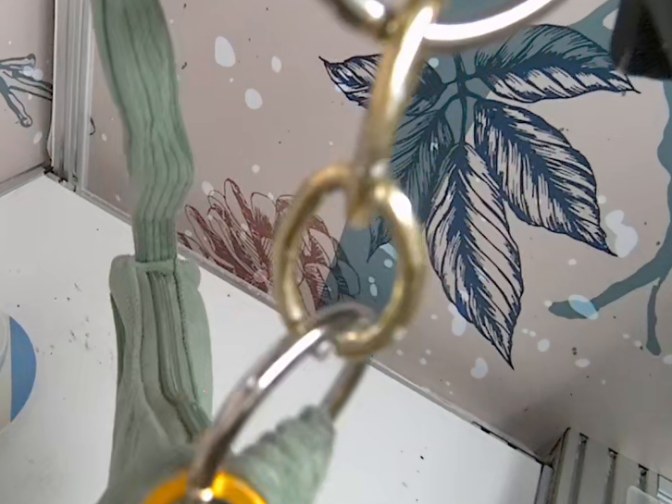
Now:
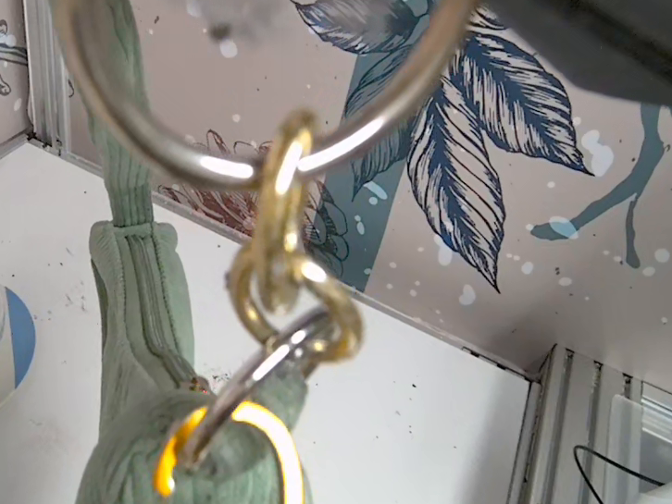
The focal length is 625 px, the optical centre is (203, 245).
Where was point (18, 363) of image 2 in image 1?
[16, 396]
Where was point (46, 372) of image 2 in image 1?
[45, 408]
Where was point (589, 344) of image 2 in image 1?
[604, 430]
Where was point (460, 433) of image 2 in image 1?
out of view
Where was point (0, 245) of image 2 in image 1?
[8, 274]
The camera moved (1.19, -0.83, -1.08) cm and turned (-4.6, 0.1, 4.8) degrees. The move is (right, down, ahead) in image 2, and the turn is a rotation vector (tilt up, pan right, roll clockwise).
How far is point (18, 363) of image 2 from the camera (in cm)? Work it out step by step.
In image 1: (16, 396)
Lens distortion: small, but non-square pixels can throw off triangulation
Estimated depth: about 61.1 cm
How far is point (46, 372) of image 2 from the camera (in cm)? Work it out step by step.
In image 1: (45, 408)
Lens distortion: small, but non-square pixels can throw off triangulation
Estimated depth: about 61.5 cm
